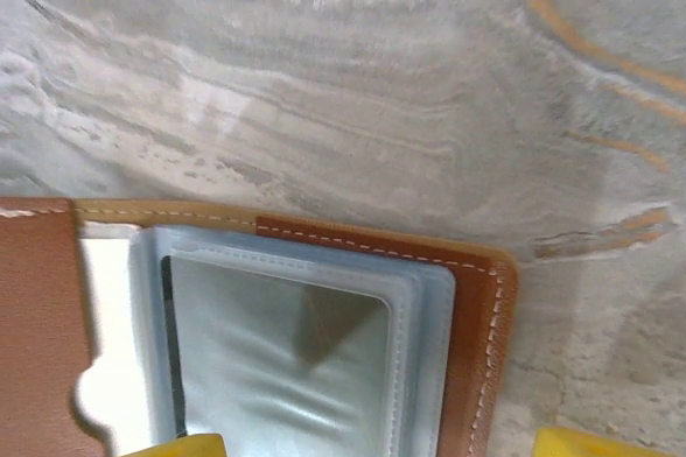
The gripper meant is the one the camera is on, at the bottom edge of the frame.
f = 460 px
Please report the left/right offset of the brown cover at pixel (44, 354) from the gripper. left by 9.3 cm
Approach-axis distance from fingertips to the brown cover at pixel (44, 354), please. 3.6 cm
